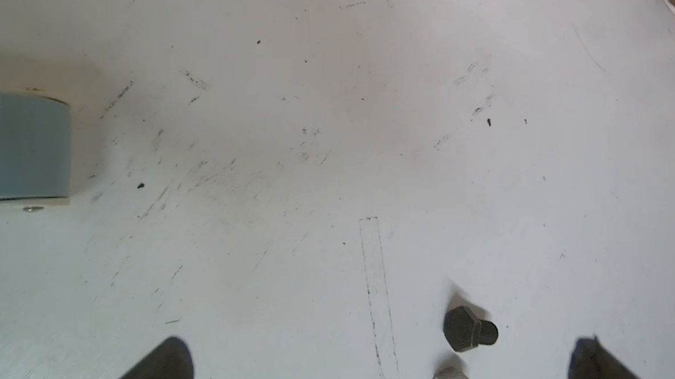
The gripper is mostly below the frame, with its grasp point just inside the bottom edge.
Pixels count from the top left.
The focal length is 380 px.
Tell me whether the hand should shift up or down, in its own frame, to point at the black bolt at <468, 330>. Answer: Go down.
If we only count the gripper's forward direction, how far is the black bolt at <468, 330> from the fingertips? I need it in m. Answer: Looks like 0.093 m.
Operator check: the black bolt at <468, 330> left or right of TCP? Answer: From what I can see, right.
